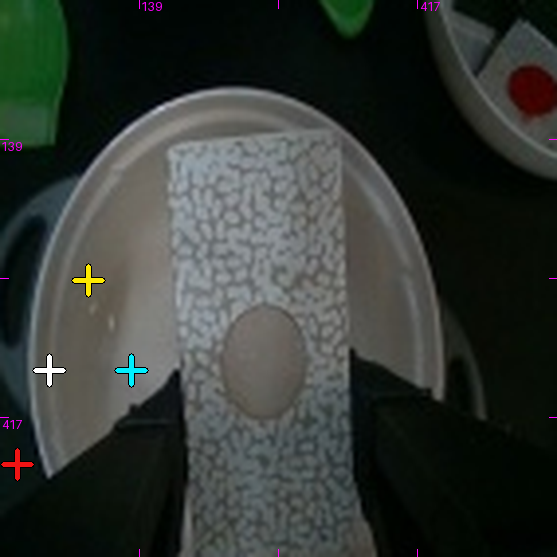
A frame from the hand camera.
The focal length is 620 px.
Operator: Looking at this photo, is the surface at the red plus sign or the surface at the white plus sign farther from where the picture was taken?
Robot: The surface at the red plus sign is more distant.
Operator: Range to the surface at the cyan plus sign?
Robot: Approximately 23.3 centimetres.
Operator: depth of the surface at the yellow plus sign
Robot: About 20.4 centimetres.
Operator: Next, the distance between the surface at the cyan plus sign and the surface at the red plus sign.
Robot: Straight line: 5.1 centimetres.
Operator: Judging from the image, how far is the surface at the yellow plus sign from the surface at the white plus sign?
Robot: Around 2.9 centimetres, point to point.
